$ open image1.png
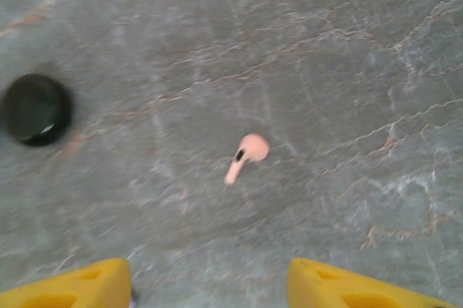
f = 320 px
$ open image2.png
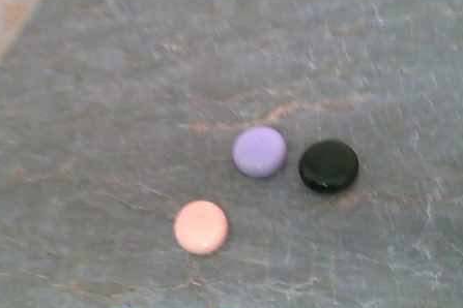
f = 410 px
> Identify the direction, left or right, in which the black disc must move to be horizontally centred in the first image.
Right
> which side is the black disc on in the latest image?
Right
